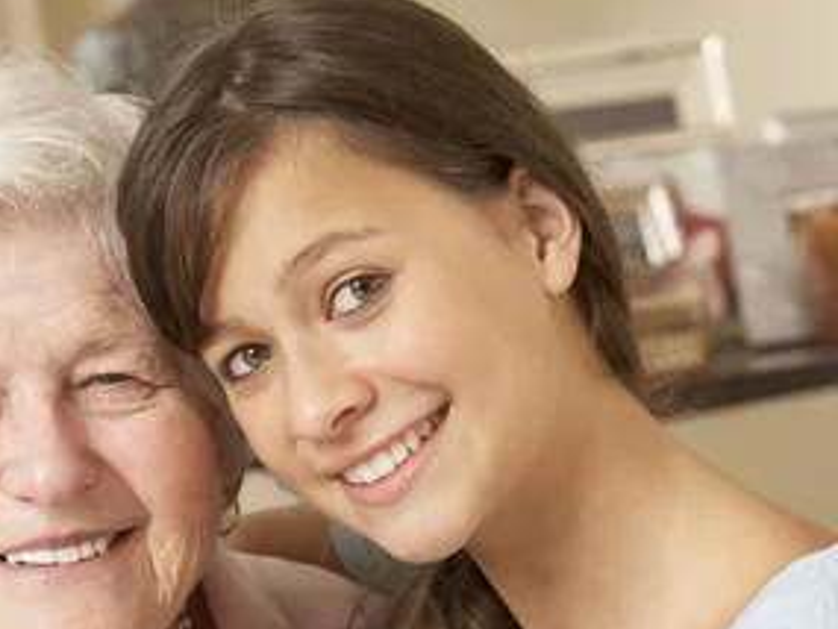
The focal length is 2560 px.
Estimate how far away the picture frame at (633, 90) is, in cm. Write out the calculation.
Edge pixels: (508, 66), (726, 52)
Real span ~ 26.0 cm
Span in pixels = sqrt((726 - 508)**2 + (66 - 52)**2) = 218 px
Depth = focal length * real span / span in pixels = 2560 * 26.0 / 218 = 305.3 cm
